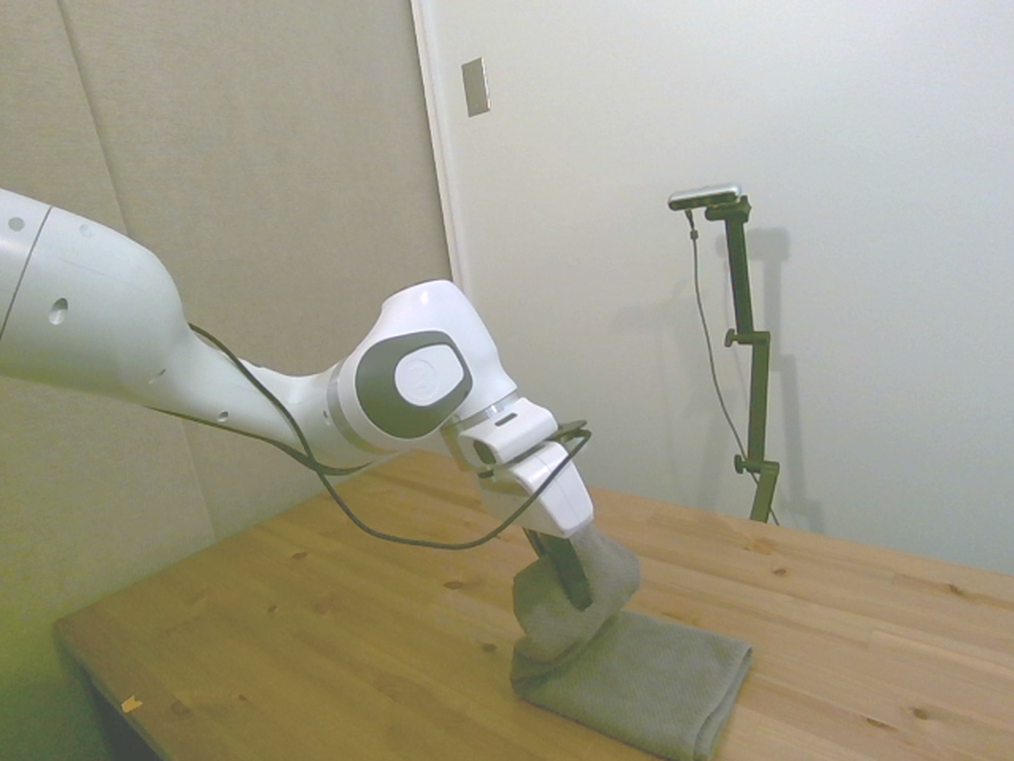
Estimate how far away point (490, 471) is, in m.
0.588
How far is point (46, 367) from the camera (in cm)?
37.4
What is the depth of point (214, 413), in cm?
51.4
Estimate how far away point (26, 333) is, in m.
0.356
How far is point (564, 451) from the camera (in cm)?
53.2
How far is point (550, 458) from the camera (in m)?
0.527
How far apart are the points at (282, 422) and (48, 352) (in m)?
0.208
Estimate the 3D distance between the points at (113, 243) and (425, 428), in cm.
24.8
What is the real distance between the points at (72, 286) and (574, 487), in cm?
37.7
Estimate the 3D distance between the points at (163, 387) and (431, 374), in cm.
19.7
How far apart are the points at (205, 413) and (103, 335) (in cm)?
14.3
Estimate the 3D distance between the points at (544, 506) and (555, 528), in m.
0.027
